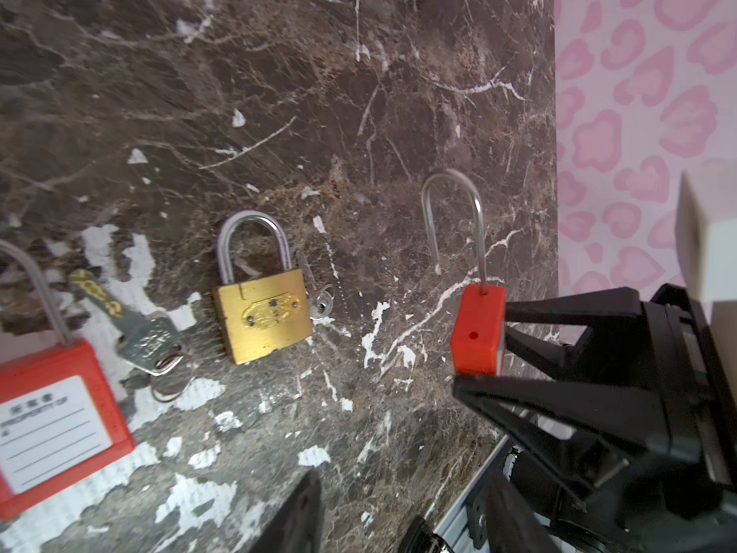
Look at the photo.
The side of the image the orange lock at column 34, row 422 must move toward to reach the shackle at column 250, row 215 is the right.
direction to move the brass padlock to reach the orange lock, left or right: left
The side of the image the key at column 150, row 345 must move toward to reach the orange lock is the left.
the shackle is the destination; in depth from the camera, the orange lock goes farther
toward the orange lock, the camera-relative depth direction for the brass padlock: closer
